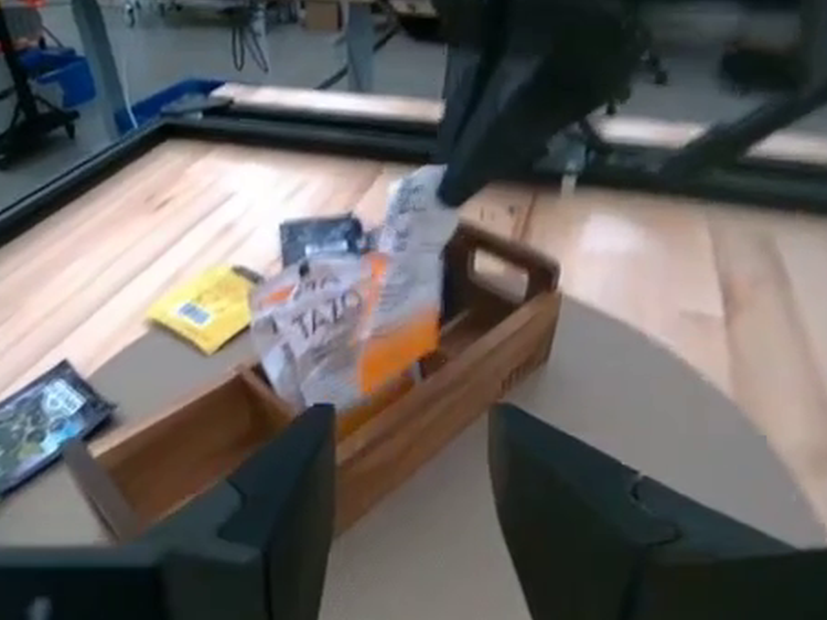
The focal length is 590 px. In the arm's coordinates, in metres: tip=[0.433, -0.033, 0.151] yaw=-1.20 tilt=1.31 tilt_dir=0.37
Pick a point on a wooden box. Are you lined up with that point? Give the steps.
Wooden box: at (375, 427)
Where the gripper would land if lowered vertically: below the picture
Error right in the picture ~ -0.004 m
Error up in the picture ~ 0.101 m
Picture right, in the arm's axes = (cos(yaw), sin(yaw)) = (cos(-1.20), sin(-1.20)) = (0.362, -0.932)
Picture up, in the arm's axes = (-sin(yaw), cos(yaw)) = (0.932, 0.362)
Move = error right * picture right + error up * picture up = -0.004 * (0.362, -0.932) + 0.101 * (0.932, 0.362) = (0.093, 0.040) m
Target = tip + move = (0.433, -0.033) + (0.093, 0.040) = (0.526, 0.007) m
Distance to move = sqrt(0.093**2 + 0.040**2) = 0.101 m
Lined up (within 0.02 m)? 0.101 >= 0.02, so no
